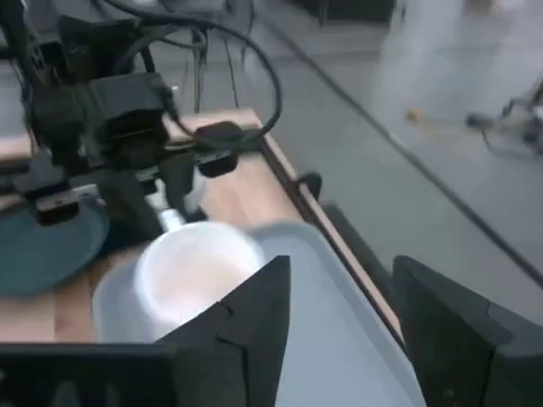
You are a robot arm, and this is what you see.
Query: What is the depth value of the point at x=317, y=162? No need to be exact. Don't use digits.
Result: seven feet
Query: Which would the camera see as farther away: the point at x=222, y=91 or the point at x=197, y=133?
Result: the point at x=222, y=91
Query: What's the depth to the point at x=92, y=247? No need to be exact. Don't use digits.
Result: two feet
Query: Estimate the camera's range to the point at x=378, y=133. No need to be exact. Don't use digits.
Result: eight feet
